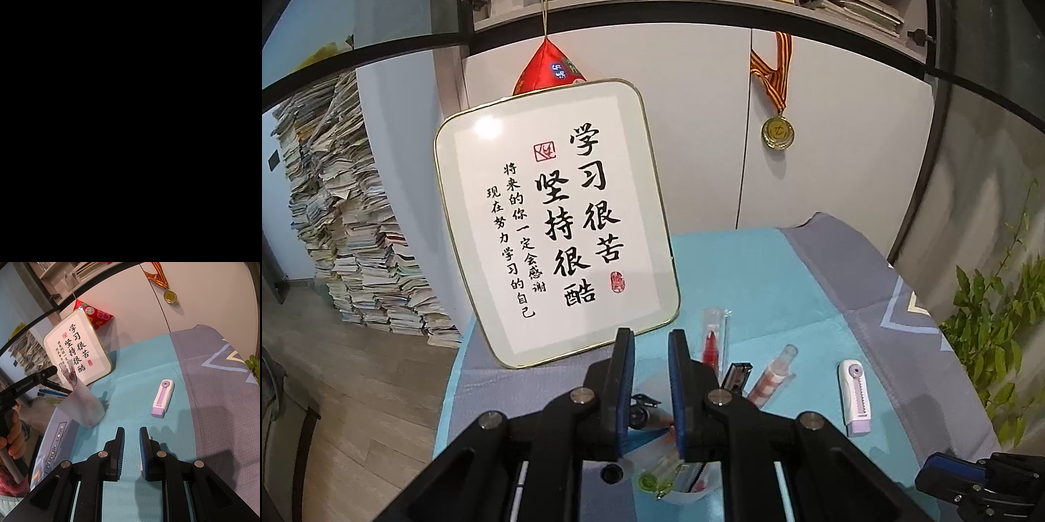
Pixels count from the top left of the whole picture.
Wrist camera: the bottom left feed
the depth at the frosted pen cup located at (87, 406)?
~23.0 cm
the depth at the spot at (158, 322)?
~51.7 cm
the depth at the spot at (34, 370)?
~106.1 cm
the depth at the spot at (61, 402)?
~19.7 cm
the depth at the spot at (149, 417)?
~21.2 cm
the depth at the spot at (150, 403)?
~23.0 cm
